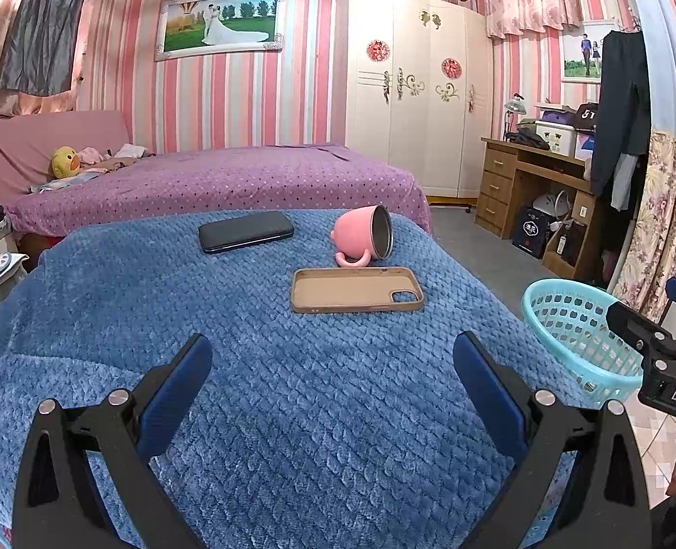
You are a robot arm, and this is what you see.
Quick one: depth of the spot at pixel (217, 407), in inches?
7.4 in
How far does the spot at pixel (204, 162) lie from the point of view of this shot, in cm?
153.3 cm
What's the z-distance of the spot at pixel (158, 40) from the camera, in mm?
1853 mm
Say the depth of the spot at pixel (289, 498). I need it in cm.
13.9 cm
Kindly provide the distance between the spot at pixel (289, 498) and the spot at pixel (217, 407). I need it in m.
0.086 m
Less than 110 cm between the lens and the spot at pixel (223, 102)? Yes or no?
No
